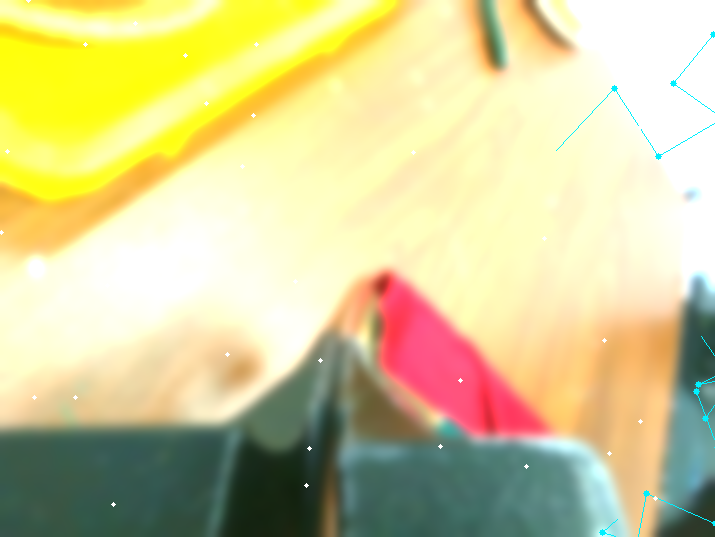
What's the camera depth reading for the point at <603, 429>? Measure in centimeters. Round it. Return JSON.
{"estimate_cm": 39}
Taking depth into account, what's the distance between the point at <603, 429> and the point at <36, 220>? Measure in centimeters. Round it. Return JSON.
{"estimate_cm": 44}
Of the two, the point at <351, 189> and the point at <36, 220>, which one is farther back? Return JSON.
{"estimate": "point at <351, 189>"}
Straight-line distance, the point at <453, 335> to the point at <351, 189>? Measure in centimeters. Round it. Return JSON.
{"estimate_cm": 11}
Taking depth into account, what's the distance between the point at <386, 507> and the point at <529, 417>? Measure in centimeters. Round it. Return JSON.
{"estimate_cm": 31}
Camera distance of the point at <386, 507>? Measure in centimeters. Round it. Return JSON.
{"estimate_cm": 3}
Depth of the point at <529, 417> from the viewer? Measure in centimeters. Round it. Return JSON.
{"estimate_cm": 31}
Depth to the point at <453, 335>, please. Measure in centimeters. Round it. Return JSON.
{"estimate_cm": 28}
